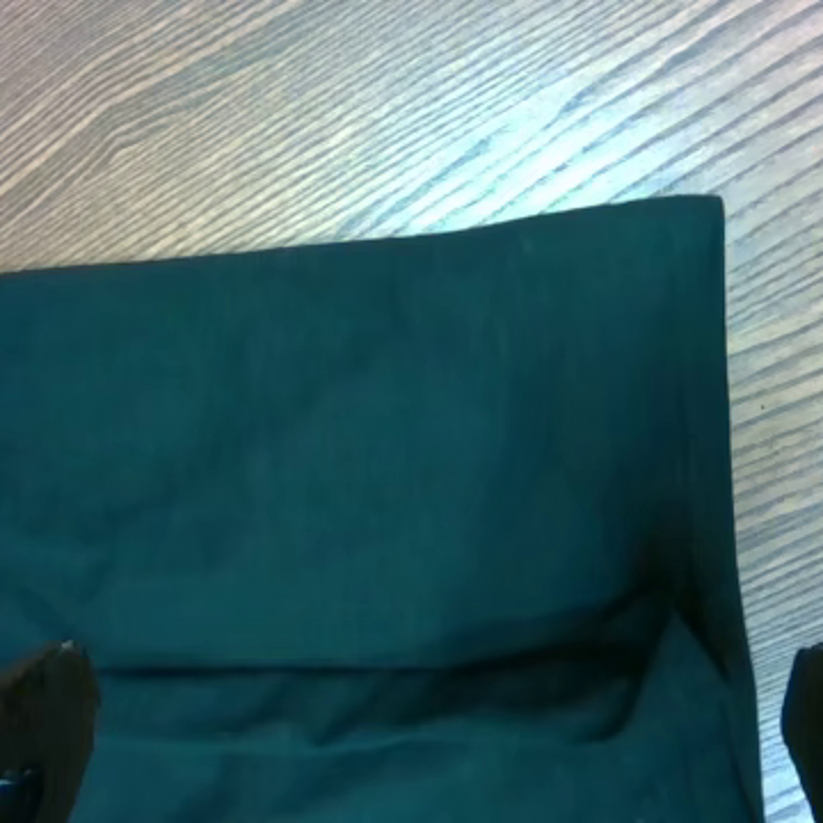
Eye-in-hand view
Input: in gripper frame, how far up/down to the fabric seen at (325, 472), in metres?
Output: Down by 0.090 metres.
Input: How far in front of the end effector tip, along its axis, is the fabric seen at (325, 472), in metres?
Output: 0.214 metres.
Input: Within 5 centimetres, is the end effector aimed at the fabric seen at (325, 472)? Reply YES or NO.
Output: NO.
